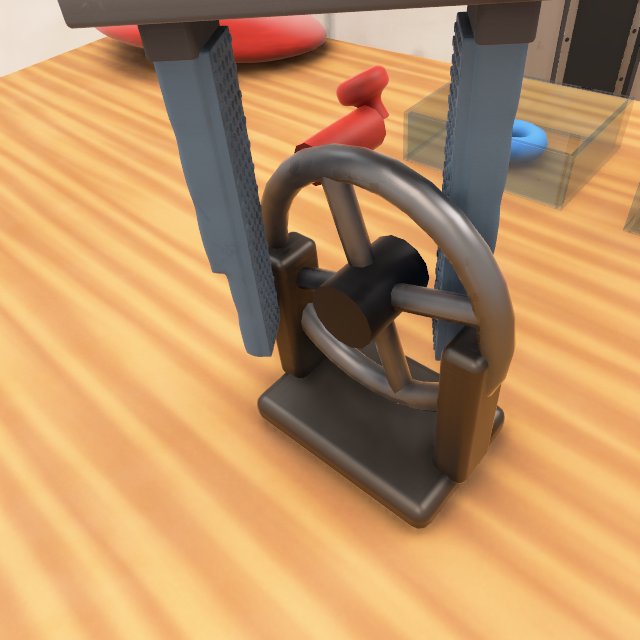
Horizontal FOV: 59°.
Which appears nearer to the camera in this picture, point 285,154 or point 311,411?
point 311,411

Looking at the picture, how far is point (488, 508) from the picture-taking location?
0.774ft

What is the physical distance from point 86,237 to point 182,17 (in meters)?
0.31

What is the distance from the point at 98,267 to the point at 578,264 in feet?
1.02

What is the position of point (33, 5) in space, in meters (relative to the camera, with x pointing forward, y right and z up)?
(1.646, -0.843, 0.925)

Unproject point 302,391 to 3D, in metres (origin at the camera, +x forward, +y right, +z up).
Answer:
(0.271, -0.008, -0.035)

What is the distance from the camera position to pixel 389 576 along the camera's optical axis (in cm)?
22.0

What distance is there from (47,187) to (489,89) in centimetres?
42.6

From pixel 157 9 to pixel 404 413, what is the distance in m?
0.19

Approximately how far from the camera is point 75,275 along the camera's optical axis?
379mm

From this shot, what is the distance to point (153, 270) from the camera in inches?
14.75

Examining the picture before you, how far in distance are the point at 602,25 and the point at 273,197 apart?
0.69m

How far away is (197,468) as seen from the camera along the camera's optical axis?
263 mm

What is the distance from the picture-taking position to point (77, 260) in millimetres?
391

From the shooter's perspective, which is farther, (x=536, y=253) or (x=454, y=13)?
(x=454, y=13)

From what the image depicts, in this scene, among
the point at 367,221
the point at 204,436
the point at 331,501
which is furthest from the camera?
the point at 367,221

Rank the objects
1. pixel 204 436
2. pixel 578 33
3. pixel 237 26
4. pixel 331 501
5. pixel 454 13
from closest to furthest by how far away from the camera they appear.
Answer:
pixel 331 501, pixel 204 436, pixel 237 26, pixel 578 33, pixel 454 13

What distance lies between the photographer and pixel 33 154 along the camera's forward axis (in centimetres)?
51.6

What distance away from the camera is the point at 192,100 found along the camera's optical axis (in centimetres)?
15.8

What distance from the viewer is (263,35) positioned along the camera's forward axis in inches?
22.75

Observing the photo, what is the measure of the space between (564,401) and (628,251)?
13.0cm

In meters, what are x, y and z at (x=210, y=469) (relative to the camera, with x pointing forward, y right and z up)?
(0.262, -0.051, -0.070)

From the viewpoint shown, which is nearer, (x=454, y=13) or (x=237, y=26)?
(x=237, y=26)
